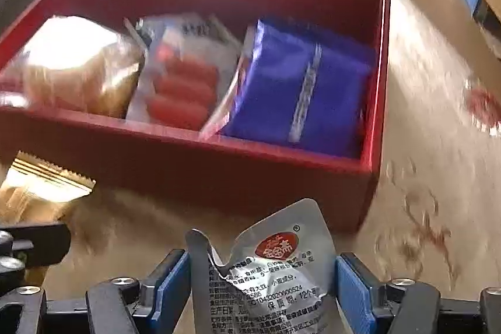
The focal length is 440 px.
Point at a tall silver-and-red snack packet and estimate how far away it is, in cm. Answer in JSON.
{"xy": [268, 319], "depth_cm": 12.6}
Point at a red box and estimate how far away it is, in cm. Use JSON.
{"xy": [245, 177], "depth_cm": 22.3}
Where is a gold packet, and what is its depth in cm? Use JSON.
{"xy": [38, 190], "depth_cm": 16.5}
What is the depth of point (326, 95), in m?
0.24
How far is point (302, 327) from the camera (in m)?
0.13
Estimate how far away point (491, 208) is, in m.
0.26
